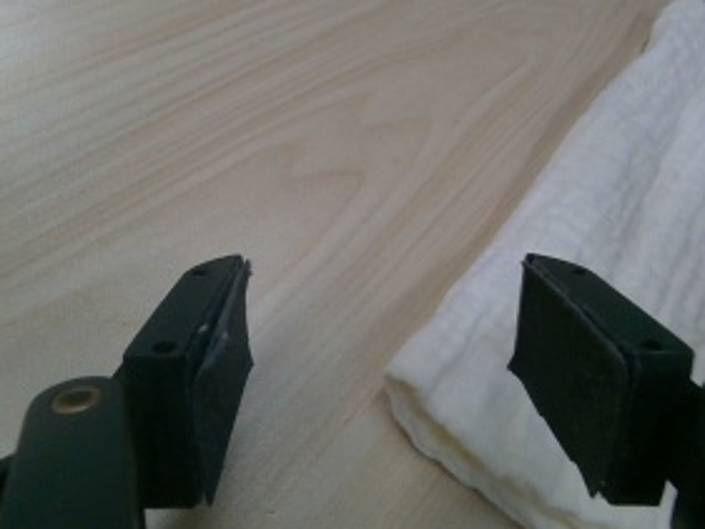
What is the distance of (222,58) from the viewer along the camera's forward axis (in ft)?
0.600

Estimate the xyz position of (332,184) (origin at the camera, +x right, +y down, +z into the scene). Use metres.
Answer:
(-0.006, -0.025, 0.168)

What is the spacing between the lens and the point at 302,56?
0.196 meters

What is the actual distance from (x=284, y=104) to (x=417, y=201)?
0.181 feet

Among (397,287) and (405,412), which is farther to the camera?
(397,287)

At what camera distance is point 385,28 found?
21.9cm

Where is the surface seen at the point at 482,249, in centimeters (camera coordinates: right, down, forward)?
(4.1, -0.5, 17.3)

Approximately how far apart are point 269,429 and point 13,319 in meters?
0.063

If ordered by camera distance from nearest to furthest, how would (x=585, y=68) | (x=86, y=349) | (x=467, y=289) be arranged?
(x=86, y=349), (x=467, y=289), (x=585, y=68)

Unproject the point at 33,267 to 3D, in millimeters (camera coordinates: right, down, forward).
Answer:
(-77, 1, 127)

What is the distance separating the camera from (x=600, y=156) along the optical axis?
0.635 ft

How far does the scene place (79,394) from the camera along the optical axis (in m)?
0.065

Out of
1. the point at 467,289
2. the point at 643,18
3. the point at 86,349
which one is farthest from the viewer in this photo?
the point at 643,18

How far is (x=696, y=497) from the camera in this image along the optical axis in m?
0.067

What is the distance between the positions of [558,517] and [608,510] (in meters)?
0.022

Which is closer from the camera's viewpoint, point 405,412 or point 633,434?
point 633,434

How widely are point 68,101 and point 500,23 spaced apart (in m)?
0.186

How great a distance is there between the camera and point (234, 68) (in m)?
0.182

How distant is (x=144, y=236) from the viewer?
0.140 meters

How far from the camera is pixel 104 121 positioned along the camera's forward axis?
0.155 metres

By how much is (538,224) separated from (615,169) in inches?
1.86

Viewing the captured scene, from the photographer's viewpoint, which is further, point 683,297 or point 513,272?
point 683,297

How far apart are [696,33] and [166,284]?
27.7cm
